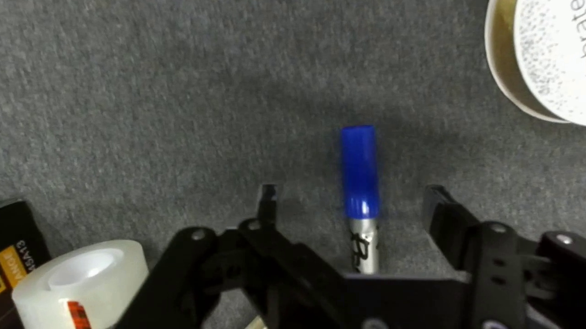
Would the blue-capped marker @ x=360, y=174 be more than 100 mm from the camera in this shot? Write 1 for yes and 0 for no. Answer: 1
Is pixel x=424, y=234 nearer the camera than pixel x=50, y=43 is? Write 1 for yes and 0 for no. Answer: 0
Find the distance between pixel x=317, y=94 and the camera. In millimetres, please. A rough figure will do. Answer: About 167 mm from the camera.
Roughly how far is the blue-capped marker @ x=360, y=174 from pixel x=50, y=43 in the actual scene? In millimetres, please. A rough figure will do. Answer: About 159 mm apart.
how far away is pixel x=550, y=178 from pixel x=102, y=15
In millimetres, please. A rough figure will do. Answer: Around 242 mm.
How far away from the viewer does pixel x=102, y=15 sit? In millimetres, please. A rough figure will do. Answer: That's 155 mm.
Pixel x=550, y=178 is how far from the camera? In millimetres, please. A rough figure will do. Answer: Looks like 183 mm.
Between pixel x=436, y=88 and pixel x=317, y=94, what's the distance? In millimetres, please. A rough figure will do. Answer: Just about 60 mm.
